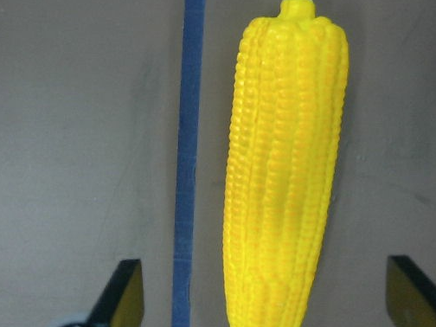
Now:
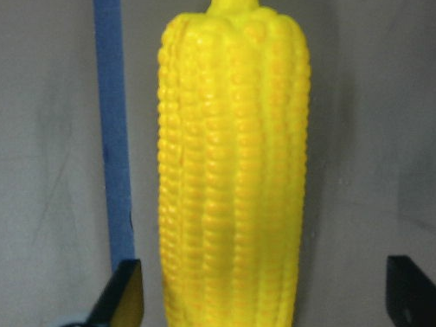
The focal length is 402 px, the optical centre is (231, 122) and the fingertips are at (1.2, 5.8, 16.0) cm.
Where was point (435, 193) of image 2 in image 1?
[430, 173]
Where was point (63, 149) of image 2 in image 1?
[149, 115]
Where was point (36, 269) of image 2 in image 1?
[116, 208]
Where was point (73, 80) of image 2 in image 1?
[163, 63]
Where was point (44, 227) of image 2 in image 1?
[126, 176]
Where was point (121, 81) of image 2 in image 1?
[199, 66]
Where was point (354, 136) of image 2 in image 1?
[371, 122]
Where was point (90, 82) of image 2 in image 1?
[175, 65]
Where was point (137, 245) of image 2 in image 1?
[196, 196]
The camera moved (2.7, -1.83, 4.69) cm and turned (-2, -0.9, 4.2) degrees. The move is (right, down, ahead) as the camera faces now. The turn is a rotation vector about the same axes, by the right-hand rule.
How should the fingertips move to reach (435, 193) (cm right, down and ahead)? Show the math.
Same point in image 1: (430, 173)
Lens distortion: small
Without the rotation = (430, 173) rotated by (2, 0.9, -4.2) degrees = (440, 144)
Disparity in y = 144 - 193 = -49 px
Pixels from centre = 144 - 122 = 22 px
Depth = (focal length * move down - pixels from centre * move ahead) / disparity = (402 * (-1.83) - 22 * 4.69) / (-49) = (-735.66 - 103.18) / (-49) = -838.84 / (-49) = 17.1 cm
Right of the camera = (x - centre x) * depth / focal length = (435 - 231) * 17.1 / 402 = 8.7 cm
Down from the camera = (y - centre y) * depth / focal length = (193 - 122) * 17.1 / 402 = 3.0 cm
Offset = (right, down, depth) - fingertips = (8.7, 3.0, 17.1) - (1.2, 5.8, 16.0) = (7.5, -2.8, 1.1) cm
Would closing now pinch that exact spot? no
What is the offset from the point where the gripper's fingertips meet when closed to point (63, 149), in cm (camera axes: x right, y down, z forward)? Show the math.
Same point in image 1: (149, 115)
Lens distortion: small
Without the rotation = (149, 115) rotated by (2, 0.9, -4.2) degrees = (155, 107)
Disparity in x = 155 - 63 = 92 px
Pixels from centre = 155 - 231 = -76 px
Depth = (focal length * move right - pixels from centre * move ahead) / disparity = (402 * 2.7 - (-76) * 4.69) / 92 = (1085.4 - (-356.44)) / 92 = 1441.84 / 92 = 15.7 cm
Right of the camera = (x - centre x) * depth / focal length = (63 - 231) * 15.7 / 402 = -6.6 cm
Down from the camera = (y - centre y) * depth / focal length = (149 - 122) * 15.7 / 402 = 1.1 cm
Offset = (right, down, depth) - fingertips = (-6.6, 1.1, 15.7) - (1.2, 5.8, 16.0) = (-7.8, -4.7, -0.3) cm
Would closing now pinch that exact spot? no
